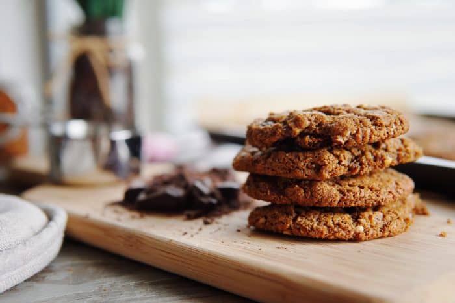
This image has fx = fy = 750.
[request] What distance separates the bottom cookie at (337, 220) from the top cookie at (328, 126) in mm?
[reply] 44 millimeters
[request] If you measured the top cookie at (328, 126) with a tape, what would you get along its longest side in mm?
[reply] 77 millimeters
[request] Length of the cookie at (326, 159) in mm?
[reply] 90 millimeters
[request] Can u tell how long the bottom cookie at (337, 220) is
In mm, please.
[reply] 78 millimeters
